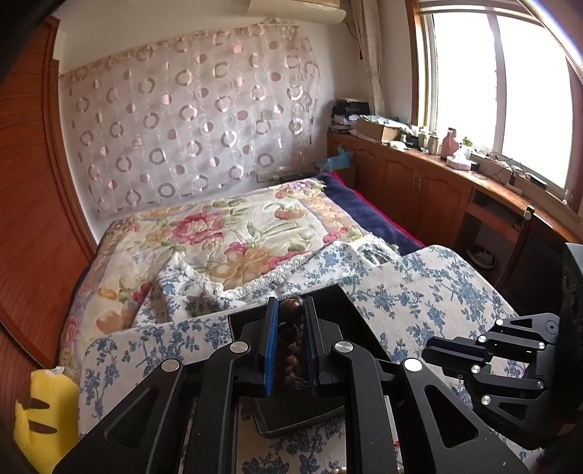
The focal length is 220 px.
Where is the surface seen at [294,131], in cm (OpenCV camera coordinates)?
(3.1, -107.6, 186.9)

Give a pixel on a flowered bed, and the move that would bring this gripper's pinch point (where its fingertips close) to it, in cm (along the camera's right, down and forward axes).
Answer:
(226, 233), offset (-28.9, -10.0, 84.5)

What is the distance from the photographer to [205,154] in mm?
1710

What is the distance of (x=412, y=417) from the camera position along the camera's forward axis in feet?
0.147

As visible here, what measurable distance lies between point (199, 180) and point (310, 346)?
2.018 metres

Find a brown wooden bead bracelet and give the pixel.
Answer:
(290, 339)

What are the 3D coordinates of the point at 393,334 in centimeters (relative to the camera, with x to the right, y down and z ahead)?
(13.0, 10.9, 24.9)

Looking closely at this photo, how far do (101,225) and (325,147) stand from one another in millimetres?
2351

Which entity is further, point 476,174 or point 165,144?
point 165,144

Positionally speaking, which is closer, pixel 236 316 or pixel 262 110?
pixel 236 316

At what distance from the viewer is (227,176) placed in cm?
190.3

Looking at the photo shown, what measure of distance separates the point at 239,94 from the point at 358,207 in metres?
1.390

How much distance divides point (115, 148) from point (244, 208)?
1379 millimetres

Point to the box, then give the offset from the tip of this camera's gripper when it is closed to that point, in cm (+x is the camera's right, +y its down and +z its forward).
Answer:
(350,310), offset (6.4, 3.2, 9.8)

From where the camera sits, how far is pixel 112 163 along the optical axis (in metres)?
1.356

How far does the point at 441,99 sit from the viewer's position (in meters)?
1.242

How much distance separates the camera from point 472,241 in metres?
1.188

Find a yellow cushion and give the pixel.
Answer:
[46, 419]

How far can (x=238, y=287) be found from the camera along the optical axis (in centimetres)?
69.4

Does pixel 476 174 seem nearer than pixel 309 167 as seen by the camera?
Yes

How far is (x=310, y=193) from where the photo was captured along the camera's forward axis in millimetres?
1290
